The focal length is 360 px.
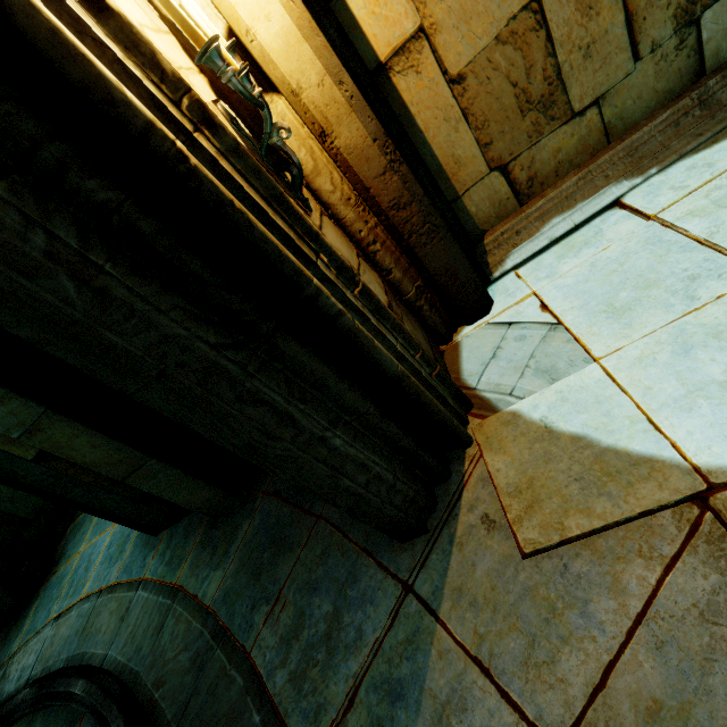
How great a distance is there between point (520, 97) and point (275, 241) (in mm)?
2195

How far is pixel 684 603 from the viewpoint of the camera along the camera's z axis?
130 centimetres

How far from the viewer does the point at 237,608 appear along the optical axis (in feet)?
8.79

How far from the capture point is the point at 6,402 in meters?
2.52

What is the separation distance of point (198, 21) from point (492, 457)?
7.93ft

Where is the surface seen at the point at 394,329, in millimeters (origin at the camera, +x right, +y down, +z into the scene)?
(165, -177, 1923)

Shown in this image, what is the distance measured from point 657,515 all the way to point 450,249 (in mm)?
1814

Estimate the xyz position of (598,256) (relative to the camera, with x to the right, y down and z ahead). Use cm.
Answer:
(159, -73, 246)

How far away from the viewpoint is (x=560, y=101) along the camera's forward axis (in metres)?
2.47

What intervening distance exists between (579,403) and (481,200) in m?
1.76

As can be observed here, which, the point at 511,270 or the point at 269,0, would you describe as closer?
the point at 269,0

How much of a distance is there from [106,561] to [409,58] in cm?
613

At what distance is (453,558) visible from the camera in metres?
1.91

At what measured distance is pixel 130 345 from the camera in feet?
3.67

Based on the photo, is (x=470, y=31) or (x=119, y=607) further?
(x=119, y=607)

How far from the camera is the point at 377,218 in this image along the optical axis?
2354mm

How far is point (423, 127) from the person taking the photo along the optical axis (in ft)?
8.21

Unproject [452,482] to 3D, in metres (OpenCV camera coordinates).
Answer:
(0.53, 0.71, 2.17)

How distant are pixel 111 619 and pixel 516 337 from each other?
4722 mm

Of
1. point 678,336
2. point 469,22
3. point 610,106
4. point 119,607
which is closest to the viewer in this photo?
point 678,336

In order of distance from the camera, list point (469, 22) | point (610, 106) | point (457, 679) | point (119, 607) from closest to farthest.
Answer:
point (457, 679), point (469, 22), point (610, 106), point (119, 607)

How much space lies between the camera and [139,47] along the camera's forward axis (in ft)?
3.78

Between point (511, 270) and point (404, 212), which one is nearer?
point (404, 212)
